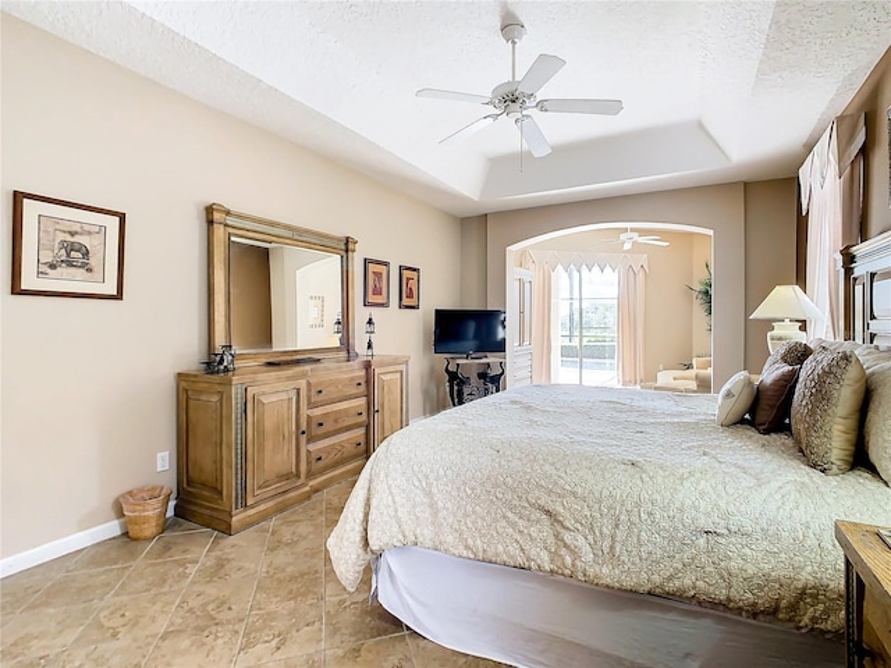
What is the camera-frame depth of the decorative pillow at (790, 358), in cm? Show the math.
Edges: (765, 362), (813, 350)
True size parallel to the image plane ≈ 22.0 cm
Size in pixels = √((813 - 765)² + (362 - 350)²) = 49 px
Focal length ≈ 460 px
Depth = focal length · true size / size in pixels = 460 · 22.0 / 49 = 206.5 cm
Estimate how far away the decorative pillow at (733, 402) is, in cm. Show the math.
Edges: (748, 372), (718, 425)
True size parallel to the image plane ≈ 25.9 cm
Size in pixels = √((748 - 718)² + (425 - 372)²) = 61 px
Depth = focal length · true size / size in pixels = 460 · 25.9 / 61 = 195.3 cm
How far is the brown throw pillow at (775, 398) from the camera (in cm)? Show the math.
Edges: (783, 363), (762, 434)
True size parallel to the image plane ≈ 29.6 cm
Size in pixels = √((783 - 762)² + (434 - 363)²) = 74 px
Depth = focal length · true size / size in pixels = 460 · 29.6 / 74 = 184.0 cm
